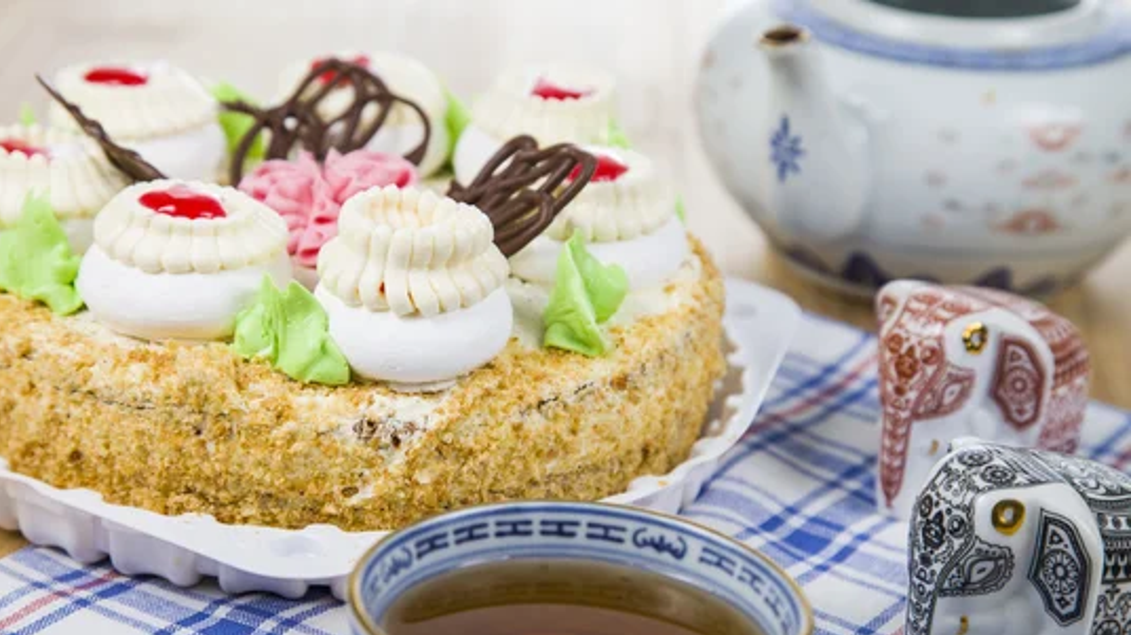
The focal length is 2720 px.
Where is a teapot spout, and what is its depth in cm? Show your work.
Pixel: (811, 142)
Edge pixels: (786, 24), (830, 239)
Size in pixels = √((830 - 786)² + (239 - 24)²) = 219 px
Actual size ≈ 6.8 cm
Distance from the camera = focal length · actual size / size in pixels = 2720 · 6.8 / 219 = 84.5 cm
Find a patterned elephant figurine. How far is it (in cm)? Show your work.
Pixel: (969, 378)
Edge pixels: (880, 410), (1081, 338)
Size in pixels = √((1081 - 880)² + (410 - 338)²) = 214 px
Actual size ≈ 5.8 cm
Distance from the camera = focal length · actual size / size in pixels = 2720 · 5.8 / 214 = 73.7 cm
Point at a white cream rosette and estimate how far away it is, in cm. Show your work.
Pixel: (180, 262)
Edge pixels: (77, 283), (285, 239)
Size in pixels = √((285 - 77)² + (283 - 239)²) = 213 px
Actual size ≈ 5.4 cm
Distance from the camera = focal length · actual size / size in pixels = 2720 · 5.4 / 213 = 69.0 cm
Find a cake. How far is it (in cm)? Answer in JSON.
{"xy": [340, 344], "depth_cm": 67.9}
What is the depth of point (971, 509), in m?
0.634
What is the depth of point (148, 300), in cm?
69.0
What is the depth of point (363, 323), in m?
0.674
